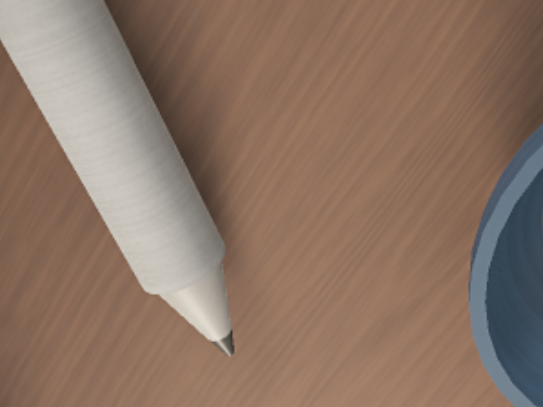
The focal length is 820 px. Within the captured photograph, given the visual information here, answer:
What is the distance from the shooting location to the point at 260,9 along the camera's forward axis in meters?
0.154

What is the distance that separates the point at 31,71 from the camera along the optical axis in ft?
0.468

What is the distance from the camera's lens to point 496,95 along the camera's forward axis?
0.161 meters

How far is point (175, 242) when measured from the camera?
0.158 metres

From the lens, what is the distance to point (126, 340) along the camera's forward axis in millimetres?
191

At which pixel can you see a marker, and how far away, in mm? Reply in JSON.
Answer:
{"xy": [55, 28], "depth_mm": 138}

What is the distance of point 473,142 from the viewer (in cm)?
16.6
